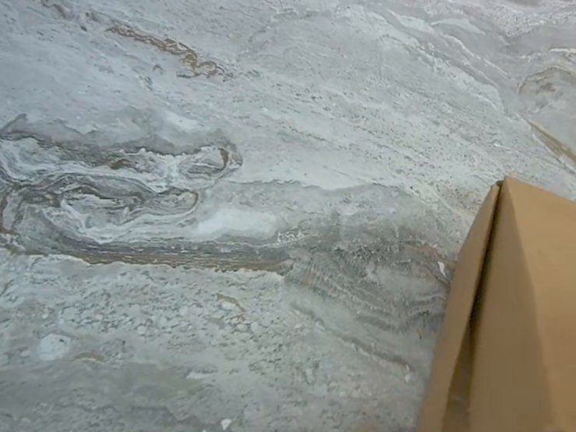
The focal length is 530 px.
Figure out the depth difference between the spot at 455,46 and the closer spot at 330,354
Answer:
about 10.8 centimeters
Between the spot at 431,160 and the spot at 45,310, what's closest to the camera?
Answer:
the spot at 45,310
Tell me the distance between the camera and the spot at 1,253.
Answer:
about 25.6 centimeters
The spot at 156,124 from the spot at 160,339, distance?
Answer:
about 10.8 centimeters
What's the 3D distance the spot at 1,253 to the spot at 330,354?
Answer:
about 13.7 centimeters
